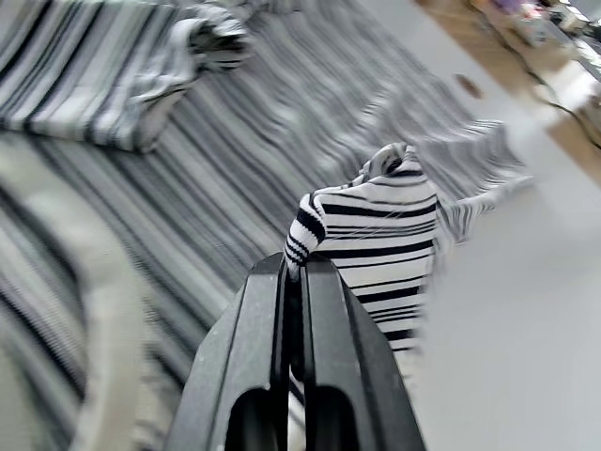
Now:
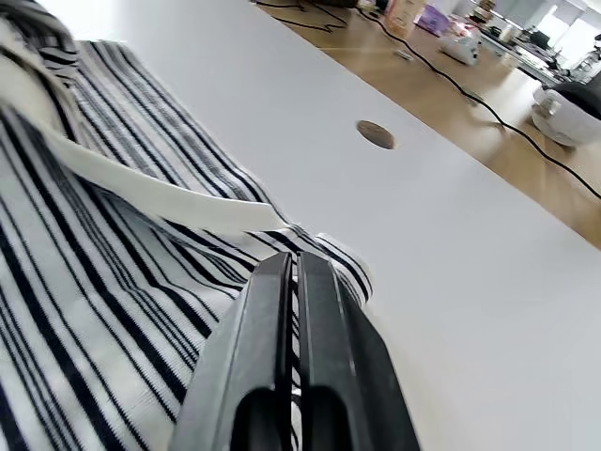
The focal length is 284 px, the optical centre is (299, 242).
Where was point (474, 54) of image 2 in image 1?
[541, 38]
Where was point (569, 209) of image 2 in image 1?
out of view
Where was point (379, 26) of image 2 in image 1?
out of view
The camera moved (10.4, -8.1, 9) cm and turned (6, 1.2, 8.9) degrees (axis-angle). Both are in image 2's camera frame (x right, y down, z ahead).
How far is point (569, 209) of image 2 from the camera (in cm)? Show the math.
In image 1: out of view, so can't triangulate
Depth: about 43.3 cm
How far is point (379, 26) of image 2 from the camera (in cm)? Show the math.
In image 1: out of view, so can't triangulate
Depth: about 74.1 cm
